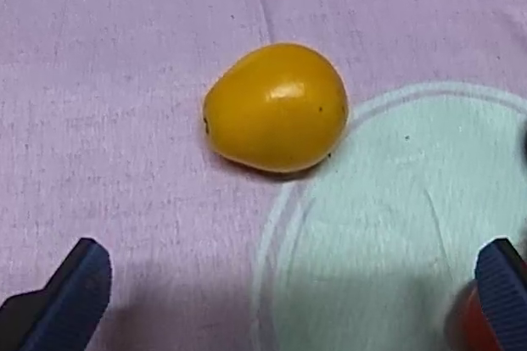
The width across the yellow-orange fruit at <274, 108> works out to 1.6 inches.
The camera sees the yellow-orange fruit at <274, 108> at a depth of 5.6 inches.
